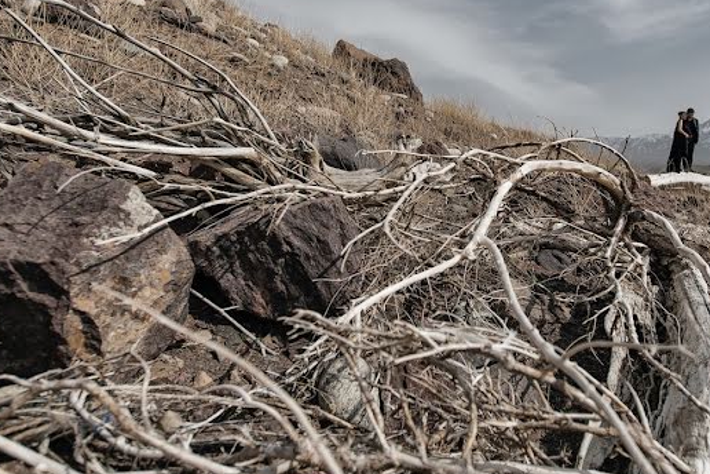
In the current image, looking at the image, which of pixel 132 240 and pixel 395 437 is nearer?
pixel 395 437

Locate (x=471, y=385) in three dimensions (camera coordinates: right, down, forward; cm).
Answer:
(32, 39, 140)

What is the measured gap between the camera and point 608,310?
2.65m

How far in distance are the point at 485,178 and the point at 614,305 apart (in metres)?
1.02

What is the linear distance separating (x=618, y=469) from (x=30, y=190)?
2.54 meters

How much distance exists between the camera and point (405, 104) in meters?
10.2

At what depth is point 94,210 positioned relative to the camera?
89.9 inches

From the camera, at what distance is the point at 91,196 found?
2.35 m

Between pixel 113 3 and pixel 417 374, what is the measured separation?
8045 millimetres

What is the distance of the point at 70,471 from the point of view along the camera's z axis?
1.48 m

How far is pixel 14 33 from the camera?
17.5 feet

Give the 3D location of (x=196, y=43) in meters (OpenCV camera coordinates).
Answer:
(-2.45, -3.09, 8.45)

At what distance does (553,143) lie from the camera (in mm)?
2665

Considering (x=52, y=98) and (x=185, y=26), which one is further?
(x=185, y=26)

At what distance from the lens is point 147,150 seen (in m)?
2.62

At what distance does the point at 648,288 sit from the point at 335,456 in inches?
79.3

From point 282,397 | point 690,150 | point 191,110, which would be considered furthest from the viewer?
point 690,150

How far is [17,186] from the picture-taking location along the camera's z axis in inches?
93.8

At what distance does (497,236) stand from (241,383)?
1609mm

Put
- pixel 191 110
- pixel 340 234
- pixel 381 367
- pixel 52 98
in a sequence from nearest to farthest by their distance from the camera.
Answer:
pixel 381 367 < pixel 340 234 < pixel 52 98 < pixel 191 110

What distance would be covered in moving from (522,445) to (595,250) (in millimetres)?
1946

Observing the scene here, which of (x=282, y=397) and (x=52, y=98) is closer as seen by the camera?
(x=282, y=397)

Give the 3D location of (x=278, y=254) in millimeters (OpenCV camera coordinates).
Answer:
(-333, 67, 2543)
